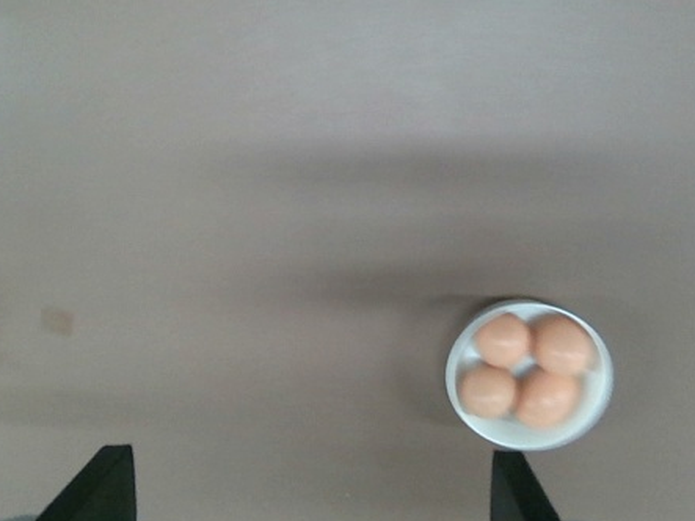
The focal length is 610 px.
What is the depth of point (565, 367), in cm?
44.3
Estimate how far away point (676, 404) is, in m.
0.498
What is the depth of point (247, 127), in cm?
48.2
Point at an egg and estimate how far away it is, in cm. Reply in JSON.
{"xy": [502, 339], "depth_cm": 44.4}
